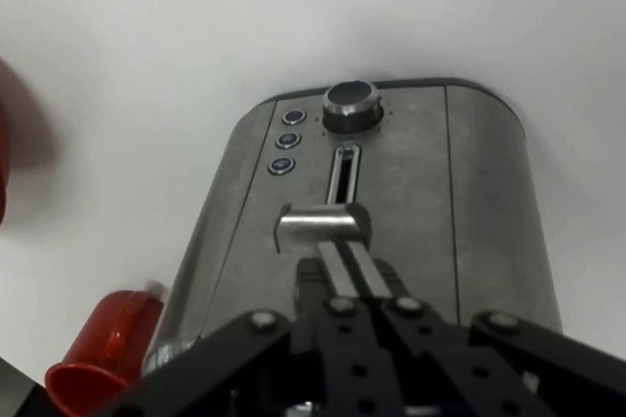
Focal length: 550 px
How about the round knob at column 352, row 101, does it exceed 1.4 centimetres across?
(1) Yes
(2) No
(1)
